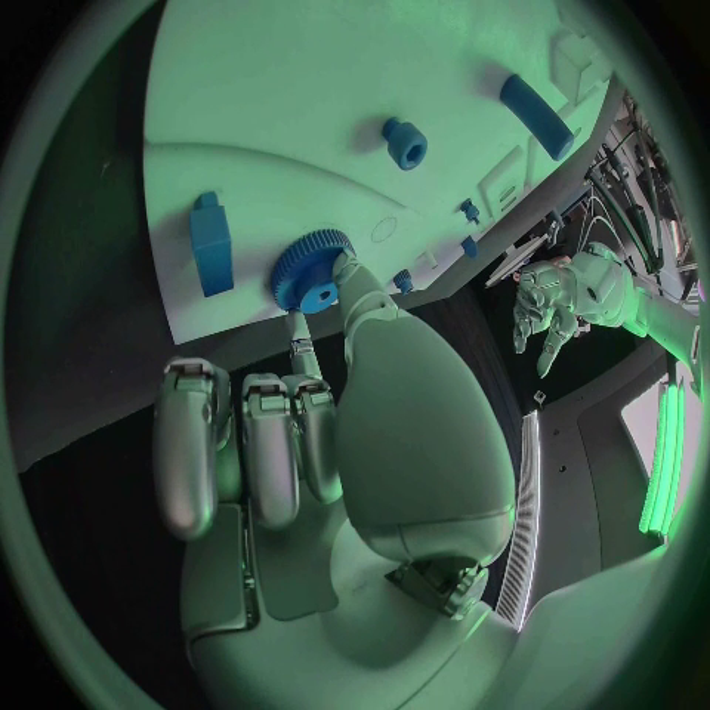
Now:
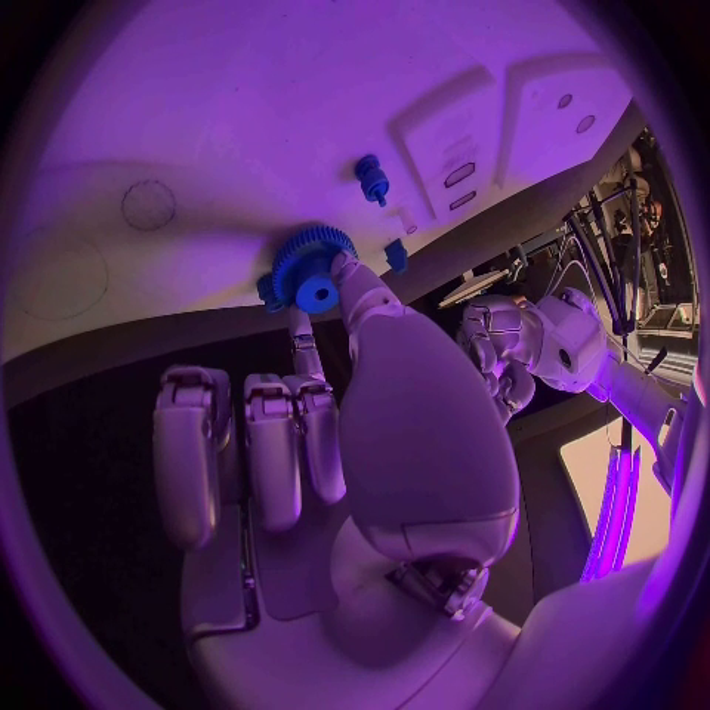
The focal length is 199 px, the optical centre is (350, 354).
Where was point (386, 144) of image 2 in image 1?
[475, 191]
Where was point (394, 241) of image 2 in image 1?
[467, 238]
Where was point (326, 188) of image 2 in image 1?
[447, 217]
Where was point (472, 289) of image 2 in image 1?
[516, 261]
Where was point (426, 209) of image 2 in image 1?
[487, 214]
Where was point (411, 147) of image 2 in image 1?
[487, 191]
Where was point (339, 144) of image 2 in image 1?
[459, 197]
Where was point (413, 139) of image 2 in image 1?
[488, 188]
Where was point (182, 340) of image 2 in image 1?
[321, 331]
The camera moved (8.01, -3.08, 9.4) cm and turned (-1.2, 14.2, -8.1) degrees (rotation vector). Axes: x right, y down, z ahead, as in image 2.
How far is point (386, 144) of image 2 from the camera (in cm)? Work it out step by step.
In image 1: (475, 191)
Lens distortion: too large to triangulate
Depth by eye ≈ 7.6 cm
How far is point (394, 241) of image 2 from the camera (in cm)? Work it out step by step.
In image 1: (467, 238)
Lens distortion: too large to triangulate
Depth by eye ≈ 18.1 cm
